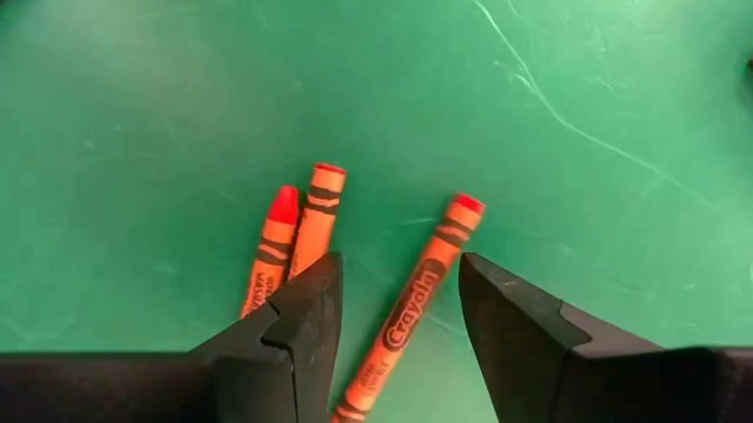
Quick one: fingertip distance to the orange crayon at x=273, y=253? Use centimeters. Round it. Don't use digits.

Four centimetres.

